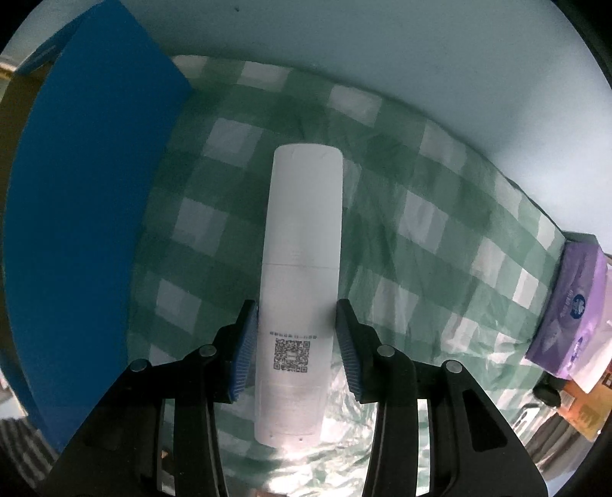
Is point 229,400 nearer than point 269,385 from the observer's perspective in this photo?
Yes

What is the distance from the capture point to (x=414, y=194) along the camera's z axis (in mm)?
107

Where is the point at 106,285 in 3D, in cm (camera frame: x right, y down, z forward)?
(-12.1, 2.3, 11.3)

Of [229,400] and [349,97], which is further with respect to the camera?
[349,97]

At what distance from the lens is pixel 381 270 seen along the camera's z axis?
0.360ft

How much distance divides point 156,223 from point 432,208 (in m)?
0.154

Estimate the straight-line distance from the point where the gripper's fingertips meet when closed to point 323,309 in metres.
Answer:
0.028

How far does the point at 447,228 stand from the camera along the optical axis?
0.106 metres

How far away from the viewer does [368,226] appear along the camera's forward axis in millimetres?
111

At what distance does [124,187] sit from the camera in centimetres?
11.1

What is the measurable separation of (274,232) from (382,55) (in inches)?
5.09

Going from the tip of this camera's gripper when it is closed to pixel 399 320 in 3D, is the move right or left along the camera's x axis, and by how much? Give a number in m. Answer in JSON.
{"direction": "right", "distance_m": 0.051}

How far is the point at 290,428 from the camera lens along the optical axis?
0.099 m

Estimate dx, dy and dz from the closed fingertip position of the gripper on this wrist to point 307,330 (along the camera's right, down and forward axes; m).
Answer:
(0.004, 0.001, -0.025)

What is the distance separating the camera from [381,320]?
111 mm

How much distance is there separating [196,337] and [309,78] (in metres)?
0.162

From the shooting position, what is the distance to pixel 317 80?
0.110m

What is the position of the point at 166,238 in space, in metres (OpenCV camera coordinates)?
(-0.075, -0.006, 0.122)

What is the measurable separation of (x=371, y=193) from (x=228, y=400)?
0.108 m

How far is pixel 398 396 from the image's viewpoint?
0.052m

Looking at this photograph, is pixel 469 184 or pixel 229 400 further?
pixel 469 184

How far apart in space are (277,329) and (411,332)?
0.230 ft

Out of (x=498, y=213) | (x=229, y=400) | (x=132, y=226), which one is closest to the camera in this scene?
(x=229, y=400)

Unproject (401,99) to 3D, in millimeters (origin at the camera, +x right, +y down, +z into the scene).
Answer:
(59, -85, 106)

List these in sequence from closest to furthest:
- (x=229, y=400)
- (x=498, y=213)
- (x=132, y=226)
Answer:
(x=229, y=400) → (x=498, y=213) → (x=132, y=226)

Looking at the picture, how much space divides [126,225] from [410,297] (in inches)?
6.65

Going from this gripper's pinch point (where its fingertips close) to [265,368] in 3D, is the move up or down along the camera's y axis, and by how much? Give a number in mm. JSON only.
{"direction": "down", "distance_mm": 23}
